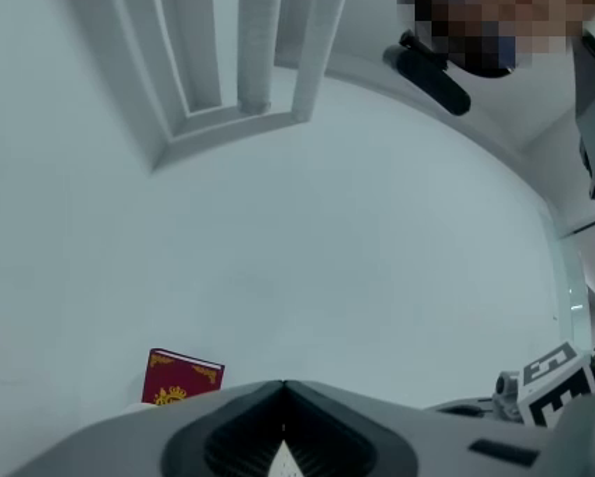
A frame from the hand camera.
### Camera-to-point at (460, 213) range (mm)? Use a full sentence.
The camera is separated from the point at (460, 213) by 842 mm.

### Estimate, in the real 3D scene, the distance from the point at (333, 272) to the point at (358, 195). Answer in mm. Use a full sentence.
Taking depth into account, the point at (333, 272) and the point at (358, 195) are 311 mm apart.

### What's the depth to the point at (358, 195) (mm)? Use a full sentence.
The point at (358, 195) appears at a camera distance of 759 mm.

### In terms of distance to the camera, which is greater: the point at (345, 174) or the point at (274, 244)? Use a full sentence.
As for the point at (345, 174) and the point at (274, 244), the farther away is the point at (345, 174).

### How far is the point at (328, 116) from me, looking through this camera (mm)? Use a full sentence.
The estimated depth of the point at (328, 116) from the camera is 927 mm.

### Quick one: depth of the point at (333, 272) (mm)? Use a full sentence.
In this image, the depth of the point at (333, 272) is roughly 622 mm.

